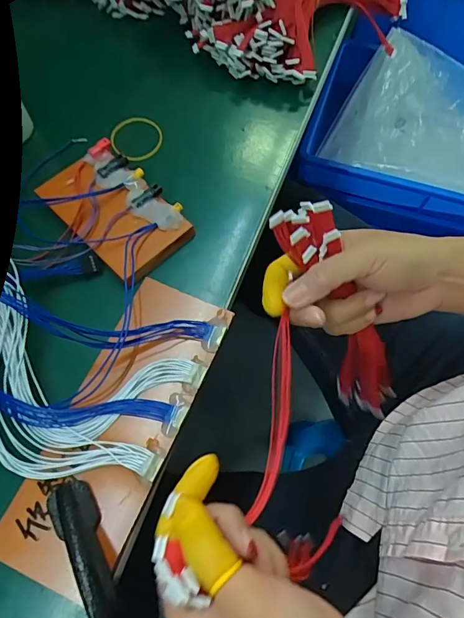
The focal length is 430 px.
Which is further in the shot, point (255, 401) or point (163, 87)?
point (255, 401)

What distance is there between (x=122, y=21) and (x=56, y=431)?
1.436 ft

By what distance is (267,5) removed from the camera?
0.399 m

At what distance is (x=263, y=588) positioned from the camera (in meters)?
0.210

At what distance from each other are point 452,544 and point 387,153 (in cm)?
66.2

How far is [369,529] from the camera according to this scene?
368 mm

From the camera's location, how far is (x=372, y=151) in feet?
2.422

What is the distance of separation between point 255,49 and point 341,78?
57.7cm

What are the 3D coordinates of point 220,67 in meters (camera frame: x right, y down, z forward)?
(-0.011, -0.241, 0.429)

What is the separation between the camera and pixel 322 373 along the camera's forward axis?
551mm

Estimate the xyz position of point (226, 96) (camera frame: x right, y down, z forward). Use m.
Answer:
(-0.005, -0.213, 0.430)

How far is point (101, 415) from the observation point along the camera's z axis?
28.2cm

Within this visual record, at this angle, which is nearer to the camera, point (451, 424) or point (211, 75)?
point (451, 424)

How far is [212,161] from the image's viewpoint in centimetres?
38.9

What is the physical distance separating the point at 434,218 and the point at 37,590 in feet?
2.371

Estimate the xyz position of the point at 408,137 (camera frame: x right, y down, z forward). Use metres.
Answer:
(0.298, -0.291, 0.729)

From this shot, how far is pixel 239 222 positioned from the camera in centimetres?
35.7

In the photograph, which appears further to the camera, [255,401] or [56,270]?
[255,401]

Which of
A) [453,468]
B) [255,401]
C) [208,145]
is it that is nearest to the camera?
[453,468]

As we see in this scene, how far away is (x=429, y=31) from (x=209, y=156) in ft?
2.852

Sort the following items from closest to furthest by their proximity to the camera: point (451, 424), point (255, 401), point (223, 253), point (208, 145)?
point (451, 424) → point (223, 253) → point (208, 145) → point (255, 401)

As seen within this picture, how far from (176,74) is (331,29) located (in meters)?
0.171

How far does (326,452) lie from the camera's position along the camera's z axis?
694 mm
